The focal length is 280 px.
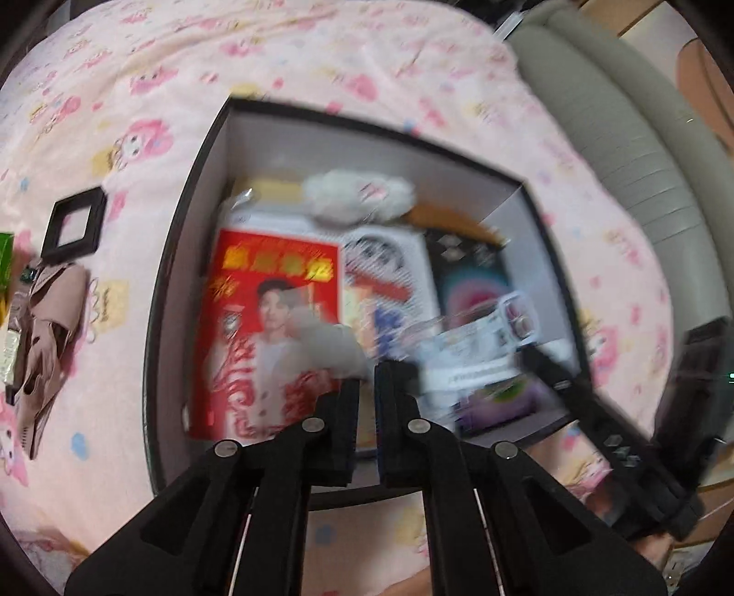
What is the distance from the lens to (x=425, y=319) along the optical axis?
0.217 metres

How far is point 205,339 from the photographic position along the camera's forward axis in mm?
149

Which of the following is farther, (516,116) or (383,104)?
(516,116)

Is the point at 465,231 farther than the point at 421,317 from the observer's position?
Yes

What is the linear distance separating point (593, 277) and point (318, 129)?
40.4 centimetres

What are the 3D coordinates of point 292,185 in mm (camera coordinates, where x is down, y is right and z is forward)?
(-101, -64, 233)

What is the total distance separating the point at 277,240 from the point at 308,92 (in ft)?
0.930

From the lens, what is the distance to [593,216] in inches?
14.55

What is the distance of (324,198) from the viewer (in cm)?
21.3

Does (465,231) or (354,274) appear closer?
(354,274)

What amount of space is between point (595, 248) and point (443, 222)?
0.958 ft

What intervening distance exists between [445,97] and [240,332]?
0.535m

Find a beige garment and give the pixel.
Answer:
(46,330)

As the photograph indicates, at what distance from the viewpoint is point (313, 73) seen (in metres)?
0.344

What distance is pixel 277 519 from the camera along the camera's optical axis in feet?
0.145

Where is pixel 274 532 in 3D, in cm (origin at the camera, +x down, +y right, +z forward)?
(4.8, -1.8, 4.1)

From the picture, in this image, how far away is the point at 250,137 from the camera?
7.56 inches

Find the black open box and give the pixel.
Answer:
[202,151]

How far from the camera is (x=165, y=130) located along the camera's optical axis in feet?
0.739
